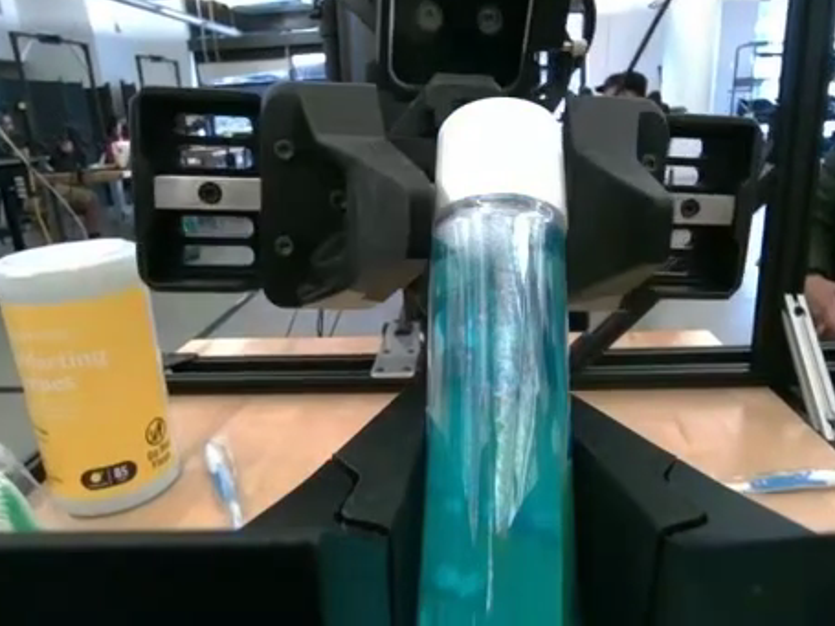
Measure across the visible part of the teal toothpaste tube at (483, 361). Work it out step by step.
True size ≈ 2.0 cm
Endpoints: (428, 361), (567, 361)
Apparent size = 567 - 428 = 139 px
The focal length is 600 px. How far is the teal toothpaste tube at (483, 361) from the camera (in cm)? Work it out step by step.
Distance from the camera = focal length * true size / apparent size = 600 * 2.0 / 139 = 8.6 cm
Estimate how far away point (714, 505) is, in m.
0.063
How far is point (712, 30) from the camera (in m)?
4.600
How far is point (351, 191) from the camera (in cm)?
11.8
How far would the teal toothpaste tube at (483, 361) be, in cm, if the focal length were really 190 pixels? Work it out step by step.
Distance from the camera = focal length * true size / apparent size = 190 * 2.0 / 139 = 2.7 cm
